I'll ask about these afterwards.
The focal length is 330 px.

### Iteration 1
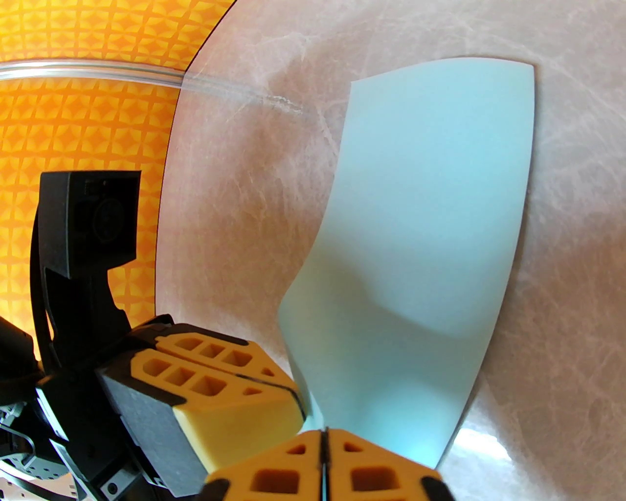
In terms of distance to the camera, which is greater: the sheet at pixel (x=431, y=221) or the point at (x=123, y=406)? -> The sheet at pixel (x=431, y=221).
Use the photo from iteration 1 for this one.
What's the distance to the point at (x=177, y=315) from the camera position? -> 425 millimeters.
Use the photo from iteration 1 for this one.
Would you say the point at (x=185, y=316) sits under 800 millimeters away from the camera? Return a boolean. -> True

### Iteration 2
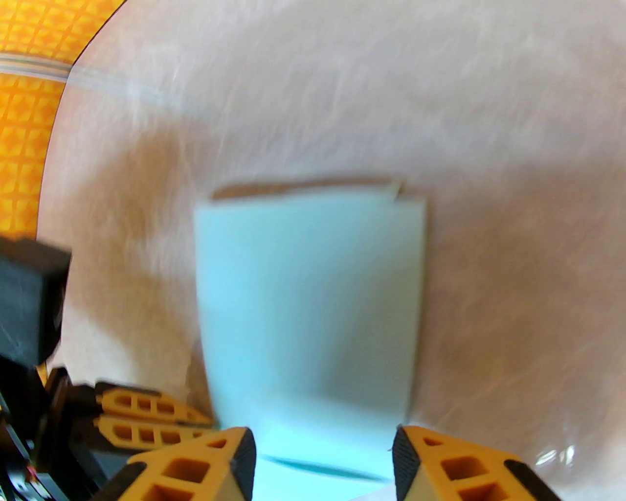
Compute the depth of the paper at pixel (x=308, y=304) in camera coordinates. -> 120 millimeters.
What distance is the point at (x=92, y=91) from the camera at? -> 274 millimeters.
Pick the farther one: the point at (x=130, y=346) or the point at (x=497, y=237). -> The point at (x=130, y=346).

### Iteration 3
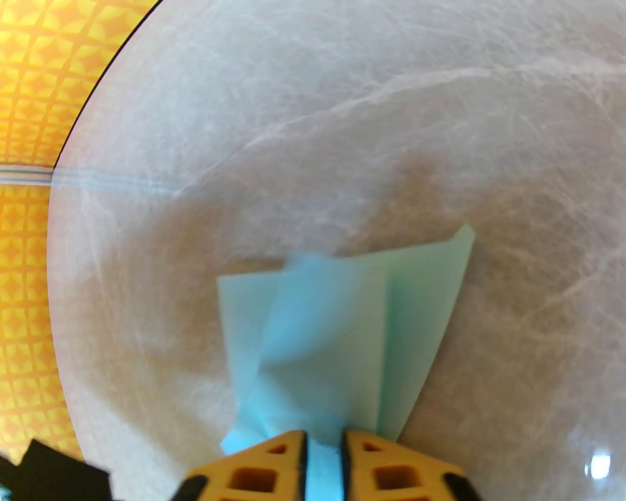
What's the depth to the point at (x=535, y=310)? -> 64 millimeters.
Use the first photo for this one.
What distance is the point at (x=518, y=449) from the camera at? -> 79 millimeters.
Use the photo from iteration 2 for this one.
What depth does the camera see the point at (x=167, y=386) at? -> 174 millimeters.
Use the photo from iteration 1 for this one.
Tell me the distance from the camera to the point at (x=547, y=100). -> 74 millimeters.
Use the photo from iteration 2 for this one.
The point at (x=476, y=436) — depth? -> 88 millimeters.
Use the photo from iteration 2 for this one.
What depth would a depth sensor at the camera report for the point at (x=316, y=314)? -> 118 millimeters.
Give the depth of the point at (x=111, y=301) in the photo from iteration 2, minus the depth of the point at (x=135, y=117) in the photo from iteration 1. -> -365 millimeters.
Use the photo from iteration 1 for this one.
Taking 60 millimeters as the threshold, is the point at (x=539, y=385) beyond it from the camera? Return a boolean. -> True
